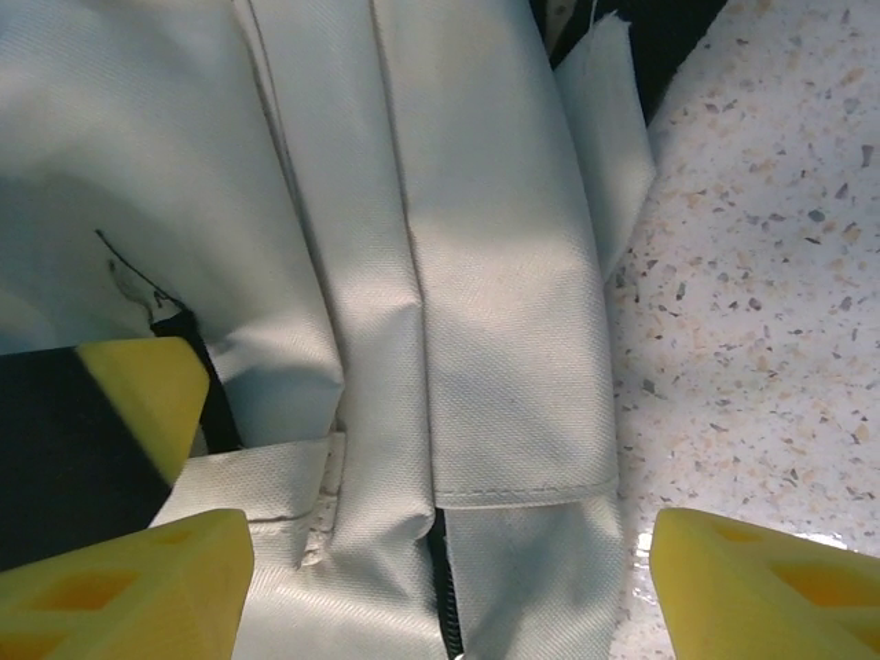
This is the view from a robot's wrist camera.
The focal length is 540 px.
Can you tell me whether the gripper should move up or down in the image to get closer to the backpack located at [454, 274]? up
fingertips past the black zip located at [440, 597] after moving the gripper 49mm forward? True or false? true
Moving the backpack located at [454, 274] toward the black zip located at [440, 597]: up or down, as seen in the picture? down
